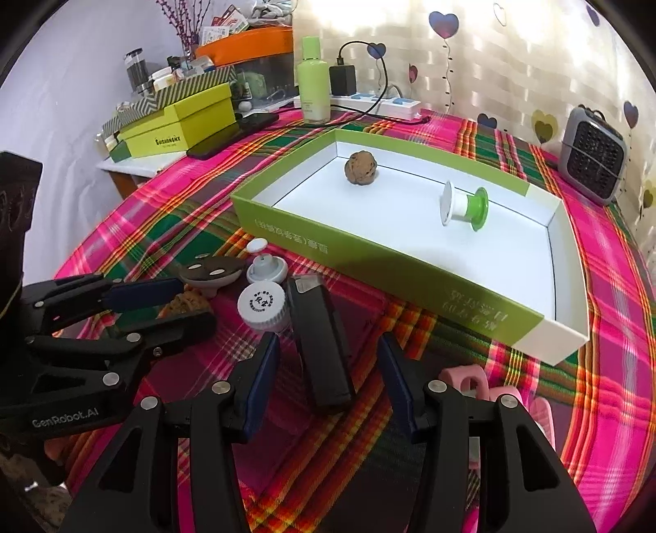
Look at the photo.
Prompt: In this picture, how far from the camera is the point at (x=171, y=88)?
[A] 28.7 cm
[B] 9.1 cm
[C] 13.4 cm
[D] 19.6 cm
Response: A

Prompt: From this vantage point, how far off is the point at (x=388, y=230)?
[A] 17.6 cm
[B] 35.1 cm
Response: A

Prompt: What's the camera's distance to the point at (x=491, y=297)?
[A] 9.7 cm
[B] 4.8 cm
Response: A

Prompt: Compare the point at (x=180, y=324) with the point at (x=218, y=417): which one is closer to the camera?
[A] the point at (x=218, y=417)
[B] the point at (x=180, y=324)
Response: A

